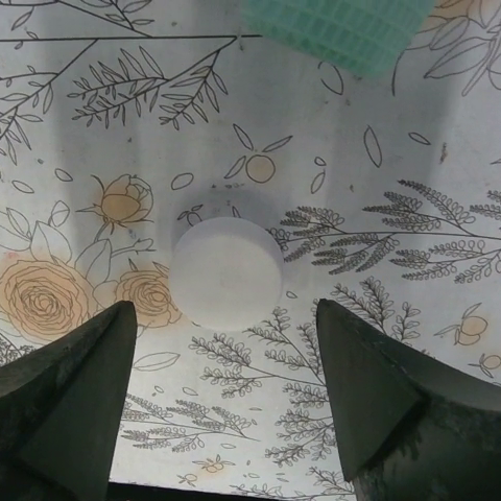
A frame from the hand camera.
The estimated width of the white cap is 0.037m.
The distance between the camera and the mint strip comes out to 0.087m.
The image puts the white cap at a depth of 0.149m.
